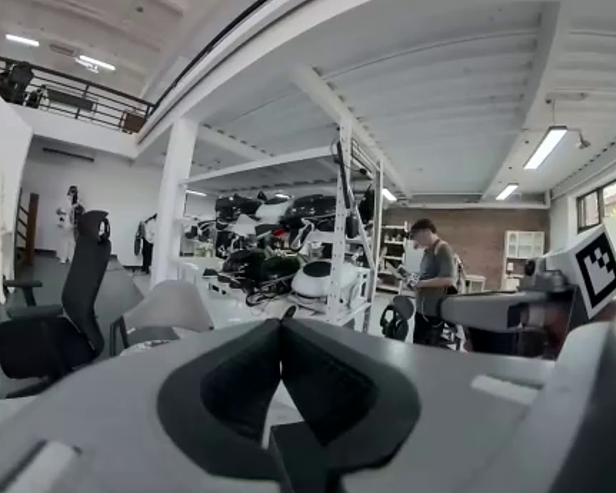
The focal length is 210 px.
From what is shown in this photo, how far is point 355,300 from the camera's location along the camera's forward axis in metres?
1.319

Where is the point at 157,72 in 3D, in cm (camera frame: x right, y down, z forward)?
(-367.8, -431.2, 352.3)

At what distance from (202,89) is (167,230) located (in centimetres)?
157.2

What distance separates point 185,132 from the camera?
204.9cm

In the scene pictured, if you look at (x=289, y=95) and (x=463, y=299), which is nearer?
(x=463, y=299)

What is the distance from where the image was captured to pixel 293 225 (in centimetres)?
107.6

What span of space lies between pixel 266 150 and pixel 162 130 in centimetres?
184.8

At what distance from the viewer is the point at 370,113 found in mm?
2232

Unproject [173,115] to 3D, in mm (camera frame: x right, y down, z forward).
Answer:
(-1678, -1643, 2085)

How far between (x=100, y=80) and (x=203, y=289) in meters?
6.818

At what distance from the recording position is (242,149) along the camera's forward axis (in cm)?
333.4

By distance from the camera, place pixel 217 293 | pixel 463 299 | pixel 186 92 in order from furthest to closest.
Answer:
pixel 217 293 → pixel 186 92 → pixel 463 299

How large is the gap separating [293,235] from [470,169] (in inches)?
167.59

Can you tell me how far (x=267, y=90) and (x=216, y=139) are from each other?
143.2cm

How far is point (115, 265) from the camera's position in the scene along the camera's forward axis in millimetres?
3729

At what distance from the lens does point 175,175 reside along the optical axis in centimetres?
204.5

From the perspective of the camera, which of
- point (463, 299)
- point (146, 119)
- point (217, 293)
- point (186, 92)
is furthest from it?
point (146, 119)

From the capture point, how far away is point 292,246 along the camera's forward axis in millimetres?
1049

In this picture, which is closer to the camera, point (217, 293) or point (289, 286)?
point (289, 286)

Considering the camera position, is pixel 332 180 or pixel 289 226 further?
pixel 332 180

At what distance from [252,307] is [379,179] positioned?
3.834 feet

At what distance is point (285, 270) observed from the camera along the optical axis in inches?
56.53

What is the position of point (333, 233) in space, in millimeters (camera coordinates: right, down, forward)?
(118, -57, 985)
